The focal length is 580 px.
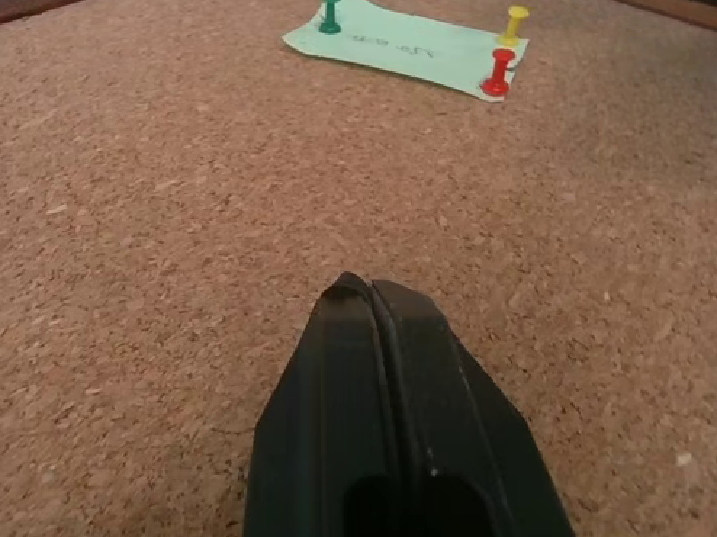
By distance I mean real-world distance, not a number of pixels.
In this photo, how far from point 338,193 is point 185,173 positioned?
0.129 feet

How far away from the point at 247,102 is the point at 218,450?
0.109 meters

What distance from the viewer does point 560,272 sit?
12.7 centimetres

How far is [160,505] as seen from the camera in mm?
86

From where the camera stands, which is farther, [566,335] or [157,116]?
[157,116]

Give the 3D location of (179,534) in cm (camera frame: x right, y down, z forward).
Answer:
(-2.6, 3.9, 8.3)

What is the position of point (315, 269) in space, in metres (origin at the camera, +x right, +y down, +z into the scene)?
(-0.009, 0.000, 0.122)

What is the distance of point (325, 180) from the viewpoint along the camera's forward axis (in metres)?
0.144

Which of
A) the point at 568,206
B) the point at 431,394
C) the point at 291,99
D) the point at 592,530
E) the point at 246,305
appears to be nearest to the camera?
the point at 431,394

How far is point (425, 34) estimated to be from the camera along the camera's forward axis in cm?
20.6

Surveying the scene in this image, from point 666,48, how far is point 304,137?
0.146 meters

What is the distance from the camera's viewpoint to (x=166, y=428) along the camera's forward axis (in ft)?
0.310

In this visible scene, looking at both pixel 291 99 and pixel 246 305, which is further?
pixel 291 99

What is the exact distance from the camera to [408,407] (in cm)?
6.6

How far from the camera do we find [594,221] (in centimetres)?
14.1

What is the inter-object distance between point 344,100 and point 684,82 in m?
0.116

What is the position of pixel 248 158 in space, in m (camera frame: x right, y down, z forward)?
(-0.029, -0.029, 0.147)

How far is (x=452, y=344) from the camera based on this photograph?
78mm

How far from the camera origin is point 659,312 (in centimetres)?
12.2

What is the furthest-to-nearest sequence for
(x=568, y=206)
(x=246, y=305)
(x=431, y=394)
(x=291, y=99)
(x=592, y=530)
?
(x=291, y=99) > (x=568, y=206) > (x=246, y=305) > (x=592, y=530) > (x=431, y=394)

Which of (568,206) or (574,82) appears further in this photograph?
(574,82)

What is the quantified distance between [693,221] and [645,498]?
78 mm

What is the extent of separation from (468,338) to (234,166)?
7.4cm
